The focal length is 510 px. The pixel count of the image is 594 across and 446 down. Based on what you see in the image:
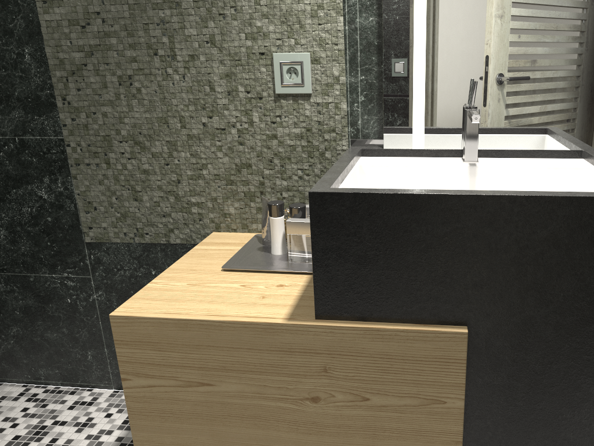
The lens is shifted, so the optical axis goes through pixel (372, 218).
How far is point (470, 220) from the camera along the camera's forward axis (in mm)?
1123

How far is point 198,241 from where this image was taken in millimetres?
1902

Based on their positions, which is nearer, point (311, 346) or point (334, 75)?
point (311, 346)

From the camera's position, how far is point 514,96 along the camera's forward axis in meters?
1.58

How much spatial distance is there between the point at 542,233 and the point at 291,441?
83cm

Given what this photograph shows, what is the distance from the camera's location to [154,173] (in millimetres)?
1840

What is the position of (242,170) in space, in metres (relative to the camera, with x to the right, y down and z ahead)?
(-0.46, -0.17, 1.80)

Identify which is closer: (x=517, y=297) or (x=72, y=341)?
(x=517, y=297)

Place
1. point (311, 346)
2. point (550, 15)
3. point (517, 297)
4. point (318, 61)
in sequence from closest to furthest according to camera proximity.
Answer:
point (517, 297) < point (311, 346) < point (550, 15) < point (318, 61)

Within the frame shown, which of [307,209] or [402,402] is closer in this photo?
[402,402]

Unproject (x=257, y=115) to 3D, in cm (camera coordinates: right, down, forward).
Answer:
(-39, -35, 173)

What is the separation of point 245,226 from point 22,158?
0.87 metres

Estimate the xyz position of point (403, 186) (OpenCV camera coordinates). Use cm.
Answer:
(9, -10, 158)

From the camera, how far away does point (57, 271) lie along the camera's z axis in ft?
6.62

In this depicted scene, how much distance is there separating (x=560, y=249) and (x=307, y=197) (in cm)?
95

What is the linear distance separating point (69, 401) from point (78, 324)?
1.07ft

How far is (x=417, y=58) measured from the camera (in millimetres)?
1575

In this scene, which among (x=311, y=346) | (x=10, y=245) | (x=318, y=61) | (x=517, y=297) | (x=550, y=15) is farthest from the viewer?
(x=10, y=245)

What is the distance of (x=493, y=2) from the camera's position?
1503 mm

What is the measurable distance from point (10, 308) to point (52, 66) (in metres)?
1.03

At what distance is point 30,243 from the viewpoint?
199 centimetres

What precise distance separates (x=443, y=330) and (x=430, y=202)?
0.31m

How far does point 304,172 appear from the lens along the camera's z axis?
1774mm
